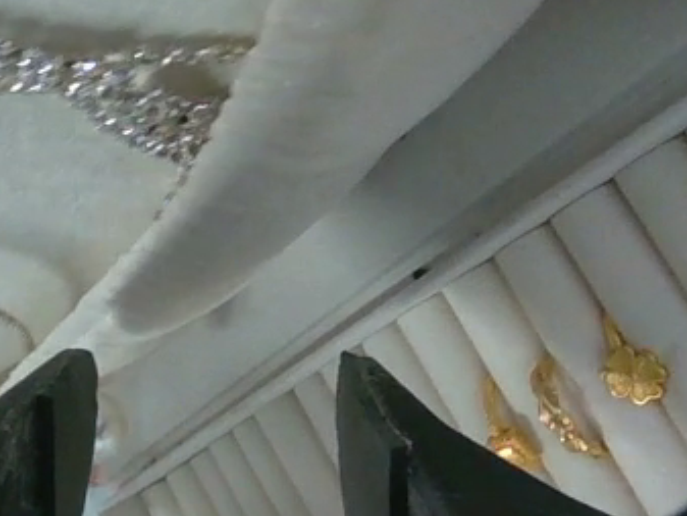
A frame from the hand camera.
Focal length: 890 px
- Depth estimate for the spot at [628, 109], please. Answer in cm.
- 13.0 centimetres
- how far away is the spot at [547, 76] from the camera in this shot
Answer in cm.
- 13.3 centimetres
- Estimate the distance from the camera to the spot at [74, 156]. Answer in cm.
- 12.3 centimetres
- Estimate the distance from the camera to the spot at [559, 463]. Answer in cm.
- 16.6 centimetres
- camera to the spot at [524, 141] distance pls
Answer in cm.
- 14.0 centimetres
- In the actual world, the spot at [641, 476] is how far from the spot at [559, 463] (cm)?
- 1.5 centimetres
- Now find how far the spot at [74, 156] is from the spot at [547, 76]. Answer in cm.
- 6.9 centimetres
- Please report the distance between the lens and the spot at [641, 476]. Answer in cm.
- 15.5 centimetres
